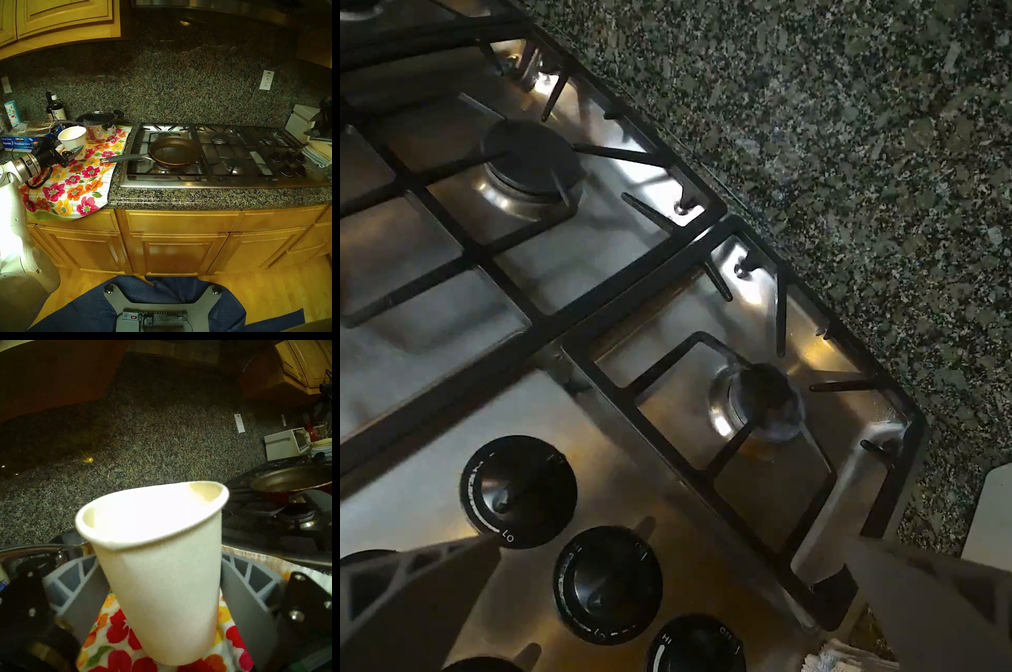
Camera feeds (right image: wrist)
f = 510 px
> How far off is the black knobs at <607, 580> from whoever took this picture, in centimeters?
Looks like 28.7 cm.
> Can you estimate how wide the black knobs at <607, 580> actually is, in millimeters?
67 mm
